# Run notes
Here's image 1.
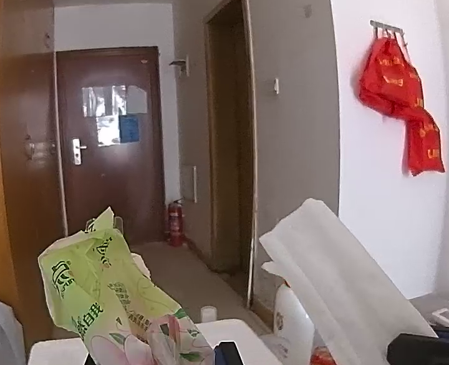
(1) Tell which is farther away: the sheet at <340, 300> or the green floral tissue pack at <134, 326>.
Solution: The sheet.
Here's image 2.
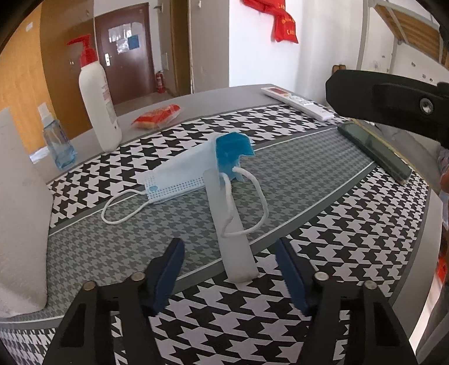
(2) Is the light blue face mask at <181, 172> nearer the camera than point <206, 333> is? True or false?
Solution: False.
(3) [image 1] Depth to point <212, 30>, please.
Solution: ~2.82 meters.
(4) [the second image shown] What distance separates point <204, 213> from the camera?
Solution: ~0.16 meters.
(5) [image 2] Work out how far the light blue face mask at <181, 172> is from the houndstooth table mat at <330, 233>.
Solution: ~0.15 meters.
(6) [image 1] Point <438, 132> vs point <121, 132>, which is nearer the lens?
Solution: Point <438, 132>.
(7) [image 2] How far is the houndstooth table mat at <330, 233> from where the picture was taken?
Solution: ~0.14 meters.
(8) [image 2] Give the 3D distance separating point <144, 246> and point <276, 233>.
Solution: ~0.11 meters.
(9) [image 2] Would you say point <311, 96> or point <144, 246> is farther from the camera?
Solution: Point <311, 96>.
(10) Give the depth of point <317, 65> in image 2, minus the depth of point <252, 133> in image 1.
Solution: -0.91 meters.
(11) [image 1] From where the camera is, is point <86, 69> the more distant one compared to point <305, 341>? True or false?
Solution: True.
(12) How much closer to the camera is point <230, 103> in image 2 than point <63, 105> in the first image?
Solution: 3.20 meters.
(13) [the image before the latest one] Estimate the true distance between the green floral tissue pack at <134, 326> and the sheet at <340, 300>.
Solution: ~0.11 meters.
